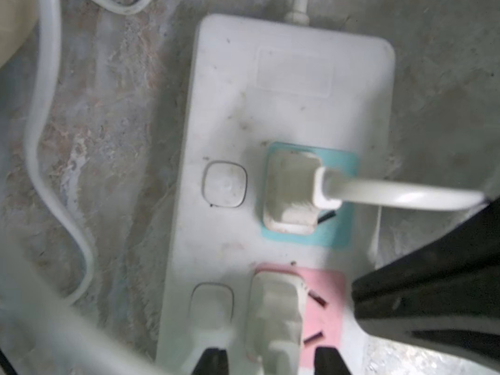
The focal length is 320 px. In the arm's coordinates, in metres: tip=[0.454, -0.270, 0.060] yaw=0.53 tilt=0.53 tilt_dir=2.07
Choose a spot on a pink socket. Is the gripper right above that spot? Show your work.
Pink socket: pixel (327, 317)
Where the gripper would land: (271, 360)
Gap right in the image ≈ 0.021 m
Gap up in the image ≈ 0.005 m
Image right, in the arm's axes = (cos(yaw), sin(yaw)) = (cos(0.53), sin(0.53)) = (0.863, 0.506)
Image up, in the arm's axes = (-sin(yaw), cos(yaw)) = (-0.506, 0.863)
Move = gap right × image right + gap up × image up = 0.021 × (0.863, 0.506) + 0.005 × (-0.506, 0.863) = (0.016, 0.015) m
Target = tip + move = (0.454, -0.270) + (0.016, 0.015) = (0.470, -0.255) m
Length of the move = √(0.016² + 0.015²) = 0.022 m
Lined up (within 0.02 m)? 0.022 ≥ 0.02, so no
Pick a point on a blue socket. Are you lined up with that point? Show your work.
Blue socket: pixel (344, 227)
Where the gripper would land: (271, 360)
Gap right in the image ≈ 0.027 m
Gap up in the image ≈ 0.036 m
Image right, in the arm's axes = (cos(yaw), sin(yaw)) = (cos(0.53), sin(0.53)) = (0.863, 0.506)
Image up, in the arm's axes = (-sin(yaw), cos(yaw)) = (-0.506, 0.863)
Move = gap right × image right + gap up × image up = 0.027 × (0.863, 0.506) + 0.036 × (-0.506, 0.863) = (0.005, 0.045) m
Target = tip + move = (0.454, -0.270) + (0.005, 0.045) = (0.459, -0.225) m
Length of the move = √(0.005² + 0.045²) = 0.045 m
Lined up (within 0.02 m)? 0.045 ≥ 0.02, so no
